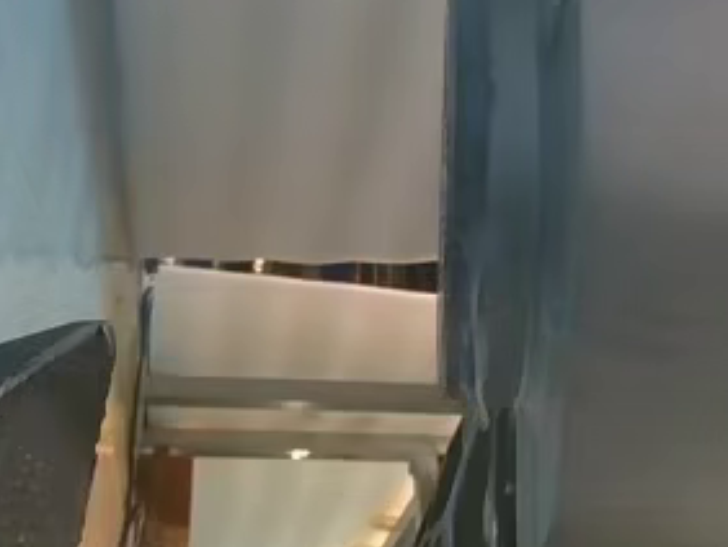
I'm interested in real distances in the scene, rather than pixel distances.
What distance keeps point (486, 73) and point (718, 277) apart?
0.03m

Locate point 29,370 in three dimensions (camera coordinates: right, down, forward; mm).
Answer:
(-28, 8, 84)

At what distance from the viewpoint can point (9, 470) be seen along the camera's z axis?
0.08 metres

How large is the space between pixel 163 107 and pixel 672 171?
724 millimetres

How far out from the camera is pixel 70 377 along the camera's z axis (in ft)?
0.31

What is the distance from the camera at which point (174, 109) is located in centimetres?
77.9

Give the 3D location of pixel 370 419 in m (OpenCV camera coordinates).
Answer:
(0.006, 0.135, 0.945)

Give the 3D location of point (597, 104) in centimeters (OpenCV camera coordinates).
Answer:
(1.9, -1.4, 8.5)

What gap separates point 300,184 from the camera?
0.83 meters

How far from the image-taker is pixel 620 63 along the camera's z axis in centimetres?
8.5

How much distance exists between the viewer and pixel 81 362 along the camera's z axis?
0.10 metres

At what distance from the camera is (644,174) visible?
0.278ft

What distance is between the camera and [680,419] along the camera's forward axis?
0.309 ft

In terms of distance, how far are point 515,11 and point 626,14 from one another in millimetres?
14

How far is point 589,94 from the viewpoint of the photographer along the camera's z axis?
0.09m

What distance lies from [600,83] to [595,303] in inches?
0.74
